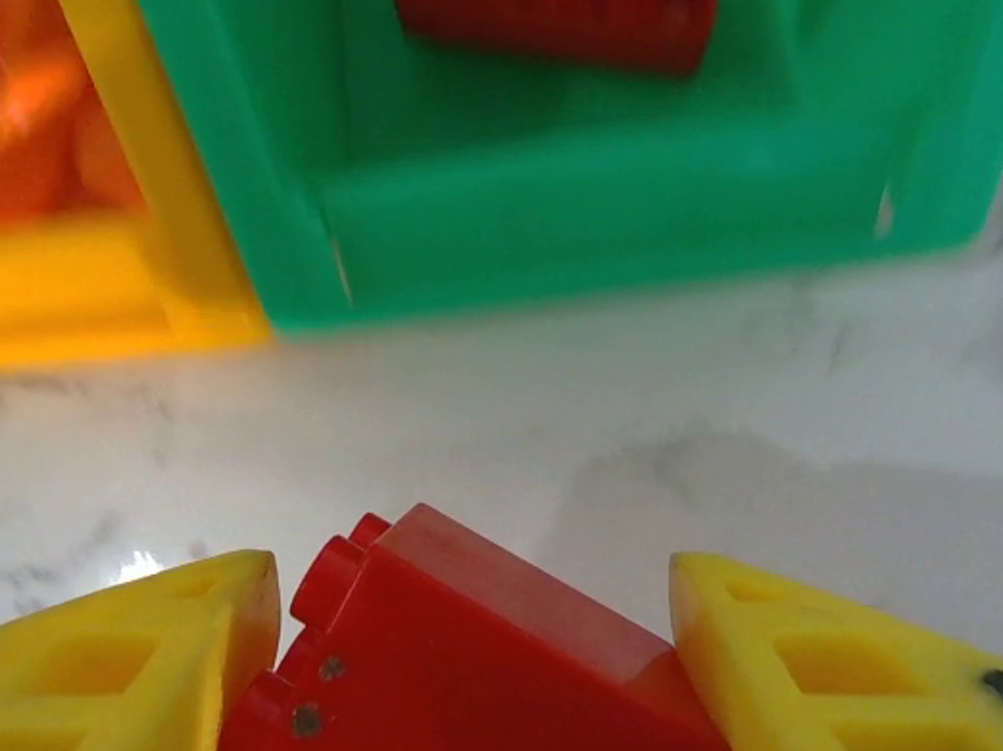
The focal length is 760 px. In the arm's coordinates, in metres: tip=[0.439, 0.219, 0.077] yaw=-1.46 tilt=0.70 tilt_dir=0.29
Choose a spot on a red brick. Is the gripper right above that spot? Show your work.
Red brick: pixel (464, 663)
Where the gripper would land: (467, 595)
Offset right in the image ≈ 0.003 m
Offset up in the image ≈ -0.004 m
Image right, in the arm's axes = (cos(yaw), sin(yaw)) = (cos(-1.46), sin(-1.46)) = (0.111, -0.994)
Image up, in the arm's axes = (-sin(yaw), cos(yaw)) = (0.994, 0.111)
Move = offset right × image right + offset up × image up = 0.003 × (0.111, -0.994) + (-0.004) × (0.994, 0.111) = (-0.004, -0.003) m
Goal = tip + move = (0.439, 0.219) + (-0.004, -0.003) = (0.435, 0.216) m
Distance to move = √((-0.004)² + (-0.003)²) = 0.005 m
Lined up (within 0.02 m)? 0.005 < 0.02, so yes
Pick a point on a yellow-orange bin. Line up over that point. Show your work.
Yellow-orange bin: pixel (22, 298)
Where the gripper would land: (467, 595)
Offset right in the image ≈ -0.082 m
Offset up in the image ≈ 0.045 m
Image right, in the arm's axes = (cos(yaw), sin(yaw)) = (cos(-1.46), sin(-1.46)) = (0.111, -0.994)
Image up, in the arm's axes = (-sin(yaw), cos(yaw)) = (0.994, 0.111)
Move = offset right × image right + offset up × image up = -0.082 × (0.111, -0.994) + 0.045 × (0.994, 0.111) = (0.036, 0.087) m
Goal = tip + move = (0.439, 0.219) + (0.036, 0.087) = (0.475, 0.306) m
Distance to move = √(0.036² + 0.087²) = 0.094 m
Already lined up (within 0.02 m)? 0.094 ≥ 0.02, so no
